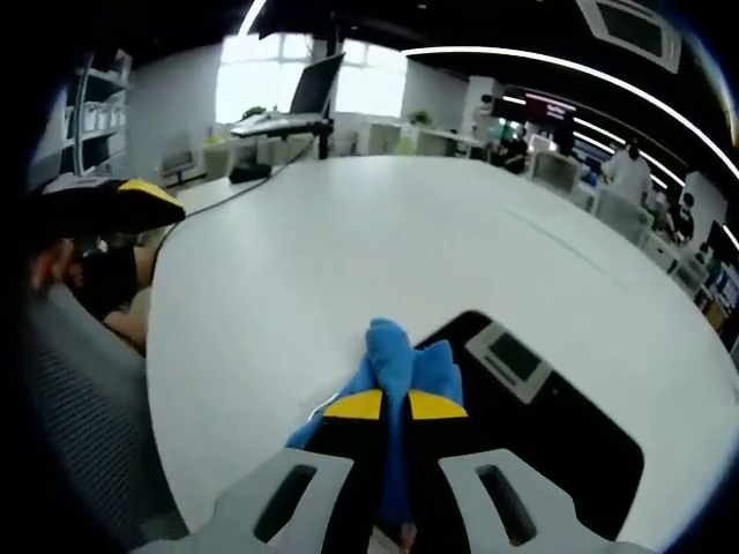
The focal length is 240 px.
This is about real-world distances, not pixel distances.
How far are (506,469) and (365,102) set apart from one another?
5.60 m

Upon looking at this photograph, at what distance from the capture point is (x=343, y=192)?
39.0cm

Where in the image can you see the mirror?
(543,427)

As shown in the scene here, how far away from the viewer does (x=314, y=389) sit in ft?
0.43

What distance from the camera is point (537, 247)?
0.32 metres

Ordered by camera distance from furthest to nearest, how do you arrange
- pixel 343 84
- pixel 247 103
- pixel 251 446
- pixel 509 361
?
pixel 343 84
pixel 247 103
pixel 509 361
pixel 251 446

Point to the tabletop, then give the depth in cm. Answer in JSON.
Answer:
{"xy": [348, 254], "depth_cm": 24.2}

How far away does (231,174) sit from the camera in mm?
410

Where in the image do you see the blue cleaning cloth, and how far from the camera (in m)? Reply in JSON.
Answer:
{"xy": [398, 360], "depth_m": 0.118}

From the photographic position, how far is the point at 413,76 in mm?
4116

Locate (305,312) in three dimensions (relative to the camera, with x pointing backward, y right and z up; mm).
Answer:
(-177, -58, -23)

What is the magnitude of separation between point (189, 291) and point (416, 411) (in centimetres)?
21.7

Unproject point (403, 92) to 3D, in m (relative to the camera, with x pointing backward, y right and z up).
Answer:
(-4.286, 0.485, 4.281)

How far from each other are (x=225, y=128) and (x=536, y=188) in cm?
259.4

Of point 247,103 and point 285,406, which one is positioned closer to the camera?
point 285,406

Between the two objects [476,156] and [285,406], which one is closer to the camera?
[285,406]

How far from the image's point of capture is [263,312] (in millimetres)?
172

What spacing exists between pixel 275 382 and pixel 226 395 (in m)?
0.03

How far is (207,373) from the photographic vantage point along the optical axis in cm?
12.2

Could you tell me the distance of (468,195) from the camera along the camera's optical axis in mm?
465
